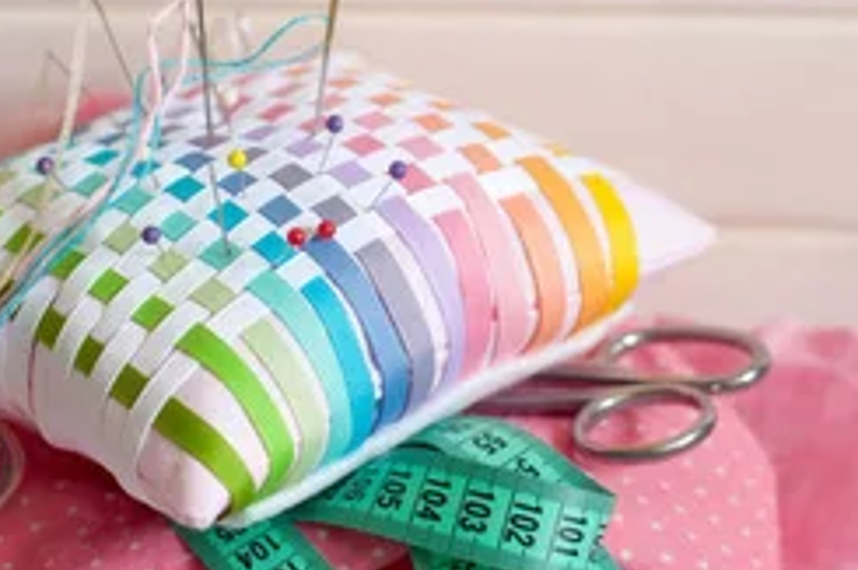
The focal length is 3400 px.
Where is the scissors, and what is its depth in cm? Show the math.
Location: (639, 389)
Endpoints: (492, 407), (768, 365)
Apparent size = √((768 - 492)² + (407 - 365)²) = 279 px
Actual size ≈ 5.1 cm
Distance from the camera = focal length · actual size / apparent size = 3400 · 5.1 / 279 = 62.2 cm
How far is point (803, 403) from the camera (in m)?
0.659
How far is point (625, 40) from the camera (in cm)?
68.7
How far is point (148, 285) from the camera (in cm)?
56.9
